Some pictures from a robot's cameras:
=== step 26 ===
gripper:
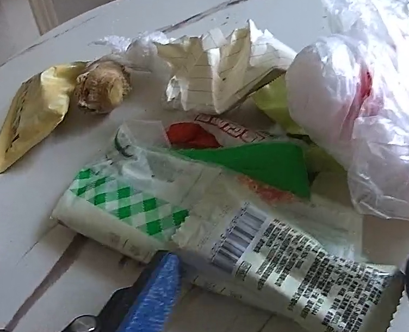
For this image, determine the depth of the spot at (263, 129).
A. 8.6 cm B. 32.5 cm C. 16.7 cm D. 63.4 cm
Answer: C.
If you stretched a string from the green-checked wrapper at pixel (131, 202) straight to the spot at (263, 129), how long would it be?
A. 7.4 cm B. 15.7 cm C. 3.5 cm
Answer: A.
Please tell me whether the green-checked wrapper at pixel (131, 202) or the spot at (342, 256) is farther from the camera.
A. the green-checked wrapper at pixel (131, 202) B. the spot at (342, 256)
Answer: A.
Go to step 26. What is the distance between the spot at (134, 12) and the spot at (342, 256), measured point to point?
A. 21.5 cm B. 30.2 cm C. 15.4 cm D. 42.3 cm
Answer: B.
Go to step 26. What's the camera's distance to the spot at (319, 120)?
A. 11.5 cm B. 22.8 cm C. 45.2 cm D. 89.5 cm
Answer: A.
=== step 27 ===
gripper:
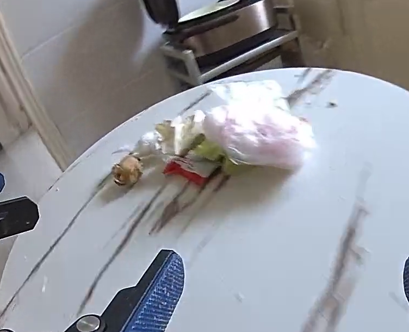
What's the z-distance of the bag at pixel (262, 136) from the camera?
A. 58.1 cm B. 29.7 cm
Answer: B.
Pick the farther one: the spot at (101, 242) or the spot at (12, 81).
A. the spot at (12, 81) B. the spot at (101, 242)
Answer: A.
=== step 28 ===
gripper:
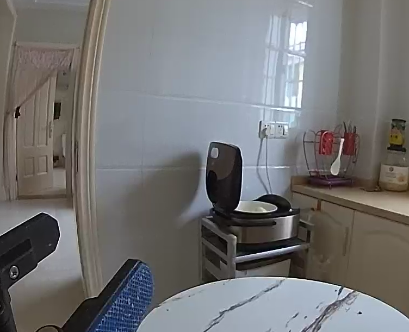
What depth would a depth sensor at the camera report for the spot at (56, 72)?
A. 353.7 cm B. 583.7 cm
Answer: A.
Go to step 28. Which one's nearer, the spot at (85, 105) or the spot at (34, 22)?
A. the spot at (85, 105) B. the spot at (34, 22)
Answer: A.
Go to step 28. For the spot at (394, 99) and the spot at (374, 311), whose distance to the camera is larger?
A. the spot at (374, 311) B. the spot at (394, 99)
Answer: B.
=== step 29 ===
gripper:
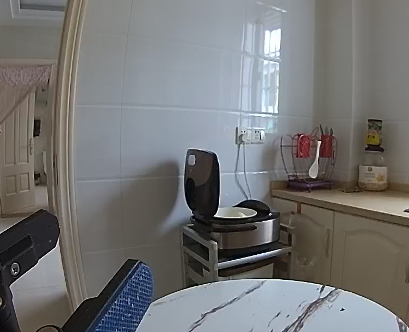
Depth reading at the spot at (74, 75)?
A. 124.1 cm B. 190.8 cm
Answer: A.
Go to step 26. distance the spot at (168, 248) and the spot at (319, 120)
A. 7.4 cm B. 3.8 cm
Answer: A.
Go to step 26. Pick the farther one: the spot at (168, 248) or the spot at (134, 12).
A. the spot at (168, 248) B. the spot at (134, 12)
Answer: B.
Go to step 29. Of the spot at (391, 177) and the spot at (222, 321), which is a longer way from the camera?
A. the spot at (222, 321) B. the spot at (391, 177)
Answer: B.
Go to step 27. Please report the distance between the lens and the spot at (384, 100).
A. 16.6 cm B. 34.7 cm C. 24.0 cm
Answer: B.
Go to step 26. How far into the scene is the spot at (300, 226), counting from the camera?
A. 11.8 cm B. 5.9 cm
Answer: A.
